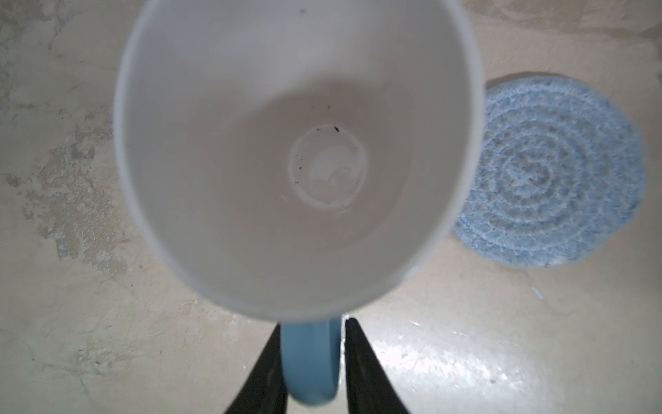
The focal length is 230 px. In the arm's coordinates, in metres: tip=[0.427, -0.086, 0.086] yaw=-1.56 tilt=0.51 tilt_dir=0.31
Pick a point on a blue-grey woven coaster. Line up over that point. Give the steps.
Blue-grey woven coaster: at (559, 183)
Where the gripper would land: (315, 333)
Gap right in the image ≈ 0.134 m
Gap up in the image ≈ 0.060 m
Image right, in the arm's axes = (cos(yaw), sin(yaw)) = (cos(-1.56), sin(-1.56)) = (0.011, -1.000)
Image up, in the arm's axes = (-sin(yaw), cos(yaw)) = (1.000, 0.011)
Move = gap right × image right + gap up × image up = 0.134 × (0.011, -1.000) + 0.060 × (1.000, 0.011) = (0.061, -0.133) m
Target = tip + move = (0.427, -0.086) + (0.061, -0.133) = (0.488, -0.219) m
Length of the move = √(0.061² + (-0.133)²) = 0.146 m
Lined up before moving (within 0.02 m)? 0.146 ≥ 0.02, so no
